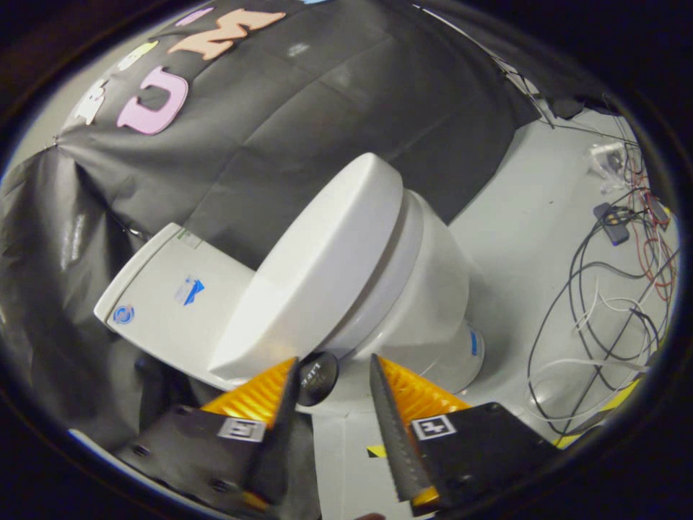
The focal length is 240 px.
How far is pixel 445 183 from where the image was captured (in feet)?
2.06

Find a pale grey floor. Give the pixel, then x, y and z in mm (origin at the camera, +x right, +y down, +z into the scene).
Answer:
(522, 238), at (432, -65, 462)

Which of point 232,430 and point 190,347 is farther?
point 190,347

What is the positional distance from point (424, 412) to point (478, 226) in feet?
2.19

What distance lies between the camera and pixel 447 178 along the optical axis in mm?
619

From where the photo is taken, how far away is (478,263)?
0.54 m

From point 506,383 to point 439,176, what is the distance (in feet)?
2.02

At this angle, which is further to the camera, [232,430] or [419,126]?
[419,126]

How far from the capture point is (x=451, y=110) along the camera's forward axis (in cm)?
49.5

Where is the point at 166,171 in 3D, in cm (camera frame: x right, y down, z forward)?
(-55.6, -32.6, 52.6)

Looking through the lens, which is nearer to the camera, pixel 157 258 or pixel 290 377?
pixel 290 377

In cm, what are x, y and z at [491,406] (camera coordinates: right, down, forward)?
(6.1, 6.9, 6.5)

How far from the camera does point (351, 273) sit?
14.5 centimetres

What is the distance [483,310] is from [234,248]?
0.73m

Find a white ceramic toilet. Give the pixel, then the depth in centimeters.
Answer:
(428, 303), 17.7 centimeters

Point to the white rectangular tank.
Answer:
(168, 303)

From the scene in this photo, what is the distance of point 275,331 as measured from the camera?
0.470 feet

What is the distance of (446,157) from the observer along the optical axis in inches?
22.82

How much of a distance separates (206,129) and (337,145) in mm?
379

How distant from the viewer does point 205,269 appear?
48.7 centimetres
